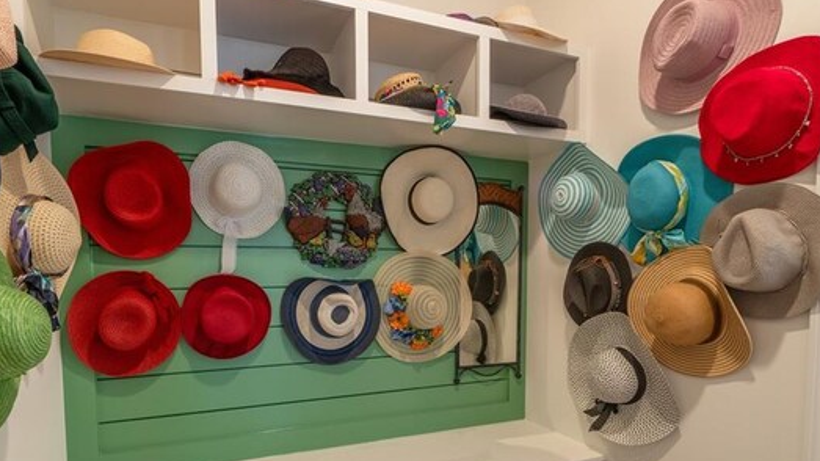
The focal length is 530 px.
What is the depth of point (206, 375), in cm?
166.7
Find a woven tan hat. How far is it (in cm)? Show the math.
Location: (38, 220)
Edges: (11, 152), (61, 292)
Size in the image = sqrt((61 - 11)^2 + (292 - 152)^2) = 149 px
Physical size: about 31.8 cm
Distance = focal length * physical size / size in the image = 530 * 31.8 / 149 = 113.1 cm
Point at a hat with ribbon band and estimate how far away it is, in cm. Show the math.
Location: (620, 383)
Edges: (585, 322), (653, 442)
Size in the image = sqrt((653 - 585)^2 + (442 - 322)^2) = 138 px
Physical size: about 42.1 cm
Distance = focal length * physical size / size in the image = 530 * 42.1 / 138 = 161.7 cm
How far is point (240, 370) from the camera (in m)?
1.705
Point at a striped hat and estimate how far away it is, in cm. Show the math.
Location: (582, 201)
Edges: (574, 254), (582, 145)
Size in the image = sqrt((582 - 574)^2 + (254 - 145)^2) = 109 px
Physical size: about 35.2 cm
Distance = focal length * physical size / size in the image = 530 * 35.2 / 109 = 171.2 cm
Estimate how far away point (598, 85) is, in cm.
173.7
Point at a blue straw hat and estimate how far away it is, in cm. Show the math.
Location: (668, 195)
Edges: (651, 261), (682, 135)
Size in the image = sqrt((682 - 651)^2 + (261 - 135)^2) = 130 px
Physical size: about 35.0 cm
Distance = focal length * physical size / size in the image = 530 * 35.0 / 130 = 142.7 cm
